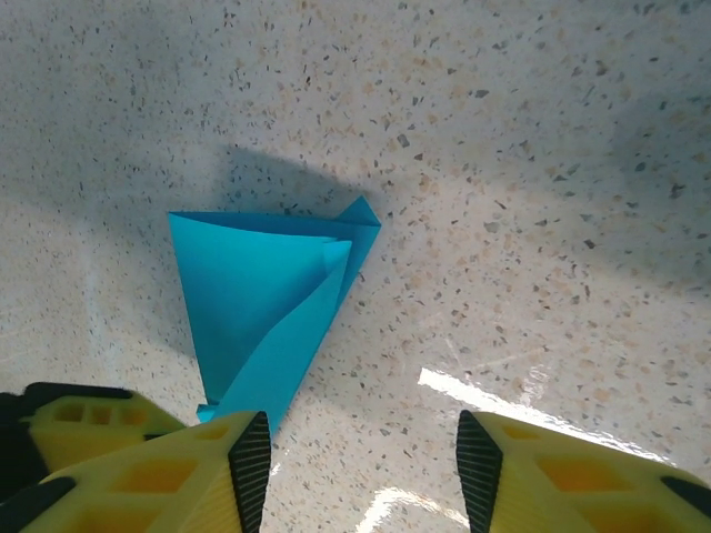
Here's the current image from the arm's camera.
Can you tell how much farther the camera is from the point at (437, 156) than from the point at (52, 490)?
Just about 7.7 centimeters.

The point at (437, 156) to the folded paper at (260, 300), how far?
My estimate is 8.0 centimeters.

Let me check the distance from the point at (52, 490) to the point at (36, 334).
They're about 38.6 centimeters apart.

Of the point at (489, 400) and the point at (194, 284), which is a longer way from the camera?
Probably the point at (194, 284).

Estimate the distance between the camera and the folded paper at (260, 300).
16.0 centimeters or so.

